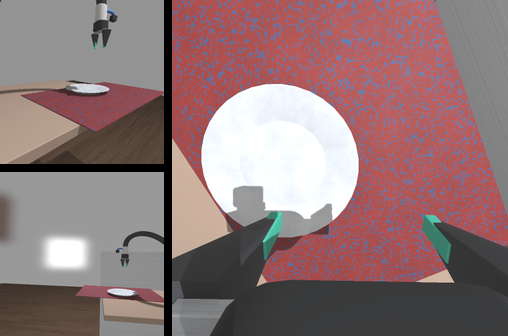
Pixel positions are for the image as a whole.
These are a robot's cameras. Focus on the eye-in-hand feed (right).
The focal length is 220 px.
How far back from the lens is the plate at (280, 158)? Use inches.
About 13.2 in

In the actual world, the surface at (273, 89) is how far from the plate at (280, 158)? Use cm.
About 9.9 cm

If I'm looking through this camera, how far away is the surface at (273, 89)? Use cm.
About 30.0 cm

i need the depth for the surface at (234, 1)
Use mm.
About 292 mm

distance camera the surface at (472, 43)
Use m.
About 0.585 m

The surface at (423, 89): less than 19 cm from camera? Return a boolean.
False

